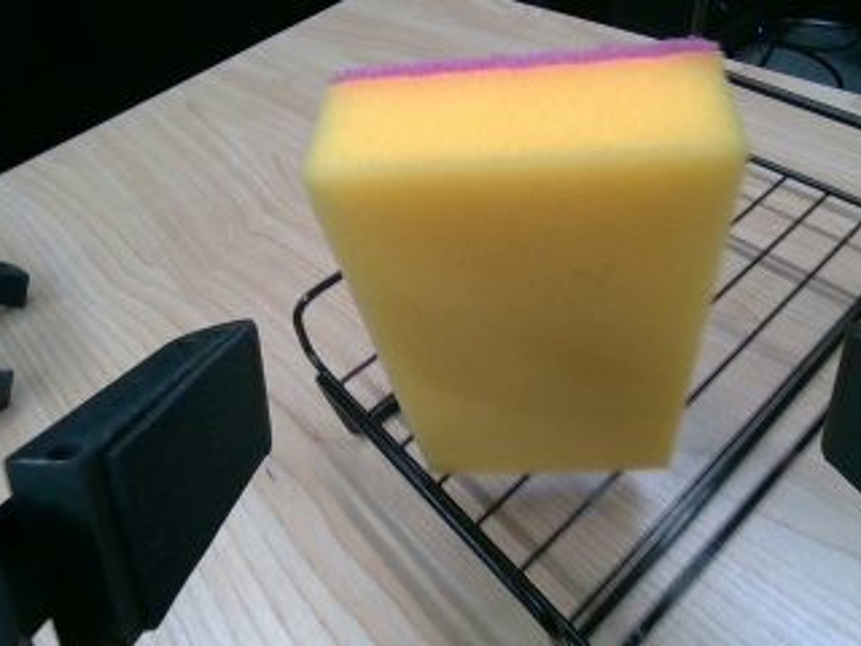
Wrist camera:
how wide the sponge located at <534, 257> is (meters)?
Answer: About 0.067 meters.
